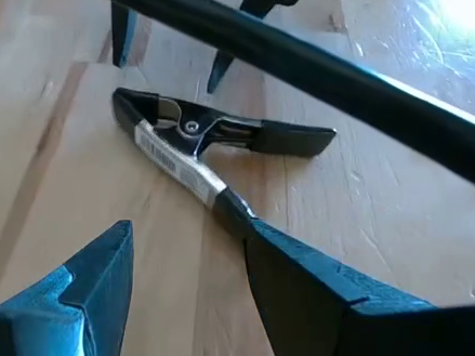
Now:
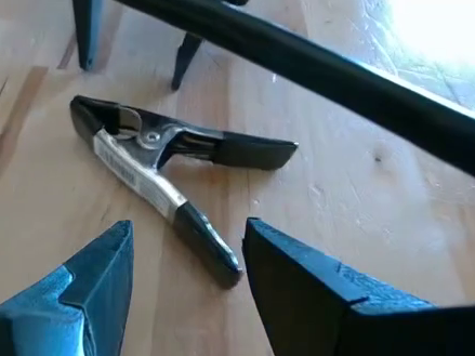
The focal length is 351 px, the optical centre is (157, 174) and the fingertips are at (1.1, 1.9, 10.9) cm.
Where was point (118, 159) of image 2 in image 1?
[159, 148]
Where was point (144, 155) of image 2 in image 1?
[184, 143]
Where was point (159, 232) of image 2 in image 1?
[199, 218]
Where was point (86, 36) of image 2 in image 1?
[123, 32]
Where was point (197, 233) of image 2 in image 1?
[237, 218]
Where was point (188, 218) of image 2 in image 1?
[228, 203]
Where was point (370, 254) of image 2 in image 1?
[409, 240]
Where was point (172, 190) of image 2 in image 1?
[212, 177]
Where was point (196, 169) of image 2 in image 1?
[234, 156]
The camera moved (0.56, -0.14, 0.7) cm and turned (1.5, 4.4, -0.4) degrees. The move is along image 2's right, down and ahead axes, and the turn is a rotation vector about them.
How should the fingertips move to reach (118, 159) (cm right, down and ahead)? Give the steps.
Match in image 1: (159, 148)
Lens distortion: small
With the camera's turn undone = (159, 148) rotated by (-1.5, -4.4, 0.4) degrees = (132, 157)
Disparity in x = 132 - 118 = 14 px
Pixels from centre = 132 - 157 = -25 px
Depth = (focal length · move right - pixels from centre · move ahead) / disparity = (351 · 0.56 - (-25) · 0.7) / 14 = (196.56 - (-17.5)) / 14 = 214.06 / 14 = 15.3 cm
Right of the camera = (x - centre x) · depth / focal length = (118 - 157) · 15.3 / 351 = -1.7 cm
Down from the camera = (y - centre y) · depth / focal length = (159 - 174) · 15.3 / 351 = -0.7 cm
Offset = (right, down, depth) - fingertips = (-1.7, -0.7, 15.3) - (1.1, 1.9, 10.9) = (-2.8, -2.6, 4.4) cm
Would the fingertips close on that exact spot? no
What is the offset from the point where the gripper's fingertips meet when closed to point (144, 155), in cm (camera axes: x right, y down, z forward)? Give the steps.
Match in image 1: (184, 143)
Lens distortion: small
With the camera's turn undone = (184, 143) rotated by (-1.5, -4.4, 0.4) degrees = (157, 152)
Disparity in x = 157 - 144 = 13 px
Pixels from centre = 157 - 157 = 0 px
Depth = (focal length · move right - pixels from centre · move ahead) / disparity = (351 · 0.56 - 0 · 0.7) / 13 = (196.56 - 0) / 13 = 196.56 / 13 = 15.1 cm
Right of the camera = (x - centre x) · depth / focal length = (144 - 157) · 15.1 / 351 = -0.6 cm
Down from the camera = (y - centre y) · depth / focal length = (155 - 174) · 15.1 / 351 = -0.8 cm
Offset = (right, down, depth) - fingertips = (-0.6, -0.8, 15.1) - (1.1, 1.9, 10.9) = (-1.7, -2.7, 4.2) cm
Would the fingertips close on that exact spot? no
